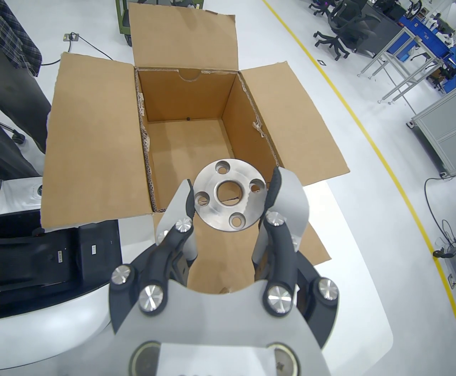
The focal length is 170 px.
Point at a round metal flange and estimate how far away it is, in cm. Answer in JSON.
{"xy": [222, 215], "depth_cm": 11.7}
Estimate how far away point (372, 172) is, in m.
1.624
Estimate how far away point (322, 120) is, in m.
0.341
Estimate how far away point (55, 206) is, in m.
0.194
